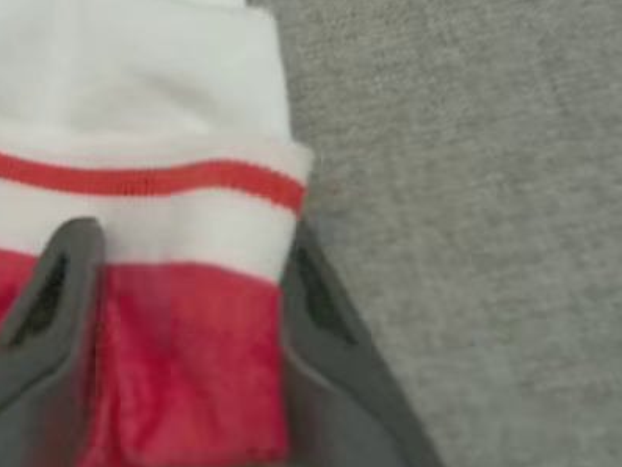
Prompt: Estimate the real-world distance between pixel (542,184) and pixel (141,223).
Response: about 50 millimeters

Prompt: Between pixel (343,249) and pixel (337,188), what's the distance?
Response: about 9 millimeters

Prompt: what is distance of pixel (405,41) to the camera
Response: about 115 millimeters

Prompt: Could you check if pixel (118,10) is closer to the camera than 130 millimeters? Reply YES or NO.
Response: YES

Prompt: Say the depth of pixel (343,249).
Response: about 97 millimeters

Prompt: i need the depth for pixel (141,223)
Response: about 90 millimeters

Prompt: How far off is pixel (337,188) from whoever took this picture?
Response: about 101 millimeters

